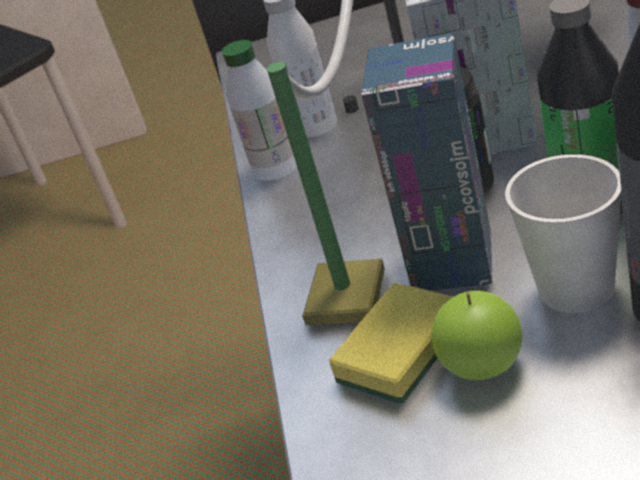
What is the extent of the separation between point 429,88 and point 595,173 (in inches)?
5.81

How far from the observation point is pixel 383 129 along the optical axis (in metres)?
0.759

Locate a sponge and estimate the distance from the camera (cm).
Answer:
(390,344), 77.3 cm

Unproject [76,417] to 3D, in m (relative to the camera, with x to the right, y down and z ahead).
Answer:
(-0.441, 0.322, 1.862)

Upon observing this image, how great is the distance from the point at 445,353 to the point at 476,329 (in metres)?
0.030

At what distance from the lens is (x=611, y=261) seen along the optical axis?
76.4 cm

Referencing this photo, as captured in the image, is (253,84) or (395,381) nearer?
(395,381)

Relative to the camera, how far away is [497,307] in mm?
729

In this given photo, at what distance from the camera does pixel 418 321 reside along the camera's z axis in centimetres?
78.6

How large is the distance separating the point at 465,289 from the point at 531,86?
32.3 cm

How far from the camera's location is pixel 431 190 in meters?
0.788

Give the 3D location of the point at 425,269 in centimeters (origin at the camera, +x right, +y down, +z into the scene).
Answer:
(8.6, 2.4, 83.5)

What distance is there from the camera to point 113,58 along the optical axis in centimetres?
255.2

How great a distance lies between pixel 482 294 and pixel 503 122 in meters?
0.277

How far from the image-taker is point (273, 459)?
5.449 ft

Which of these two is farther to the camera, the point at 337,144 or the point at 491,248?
the point at 337,144

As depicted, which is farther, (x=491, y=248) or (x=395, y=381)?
(x=491, y=248)

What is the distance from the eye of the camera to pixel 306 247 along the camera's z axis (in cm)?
94.2
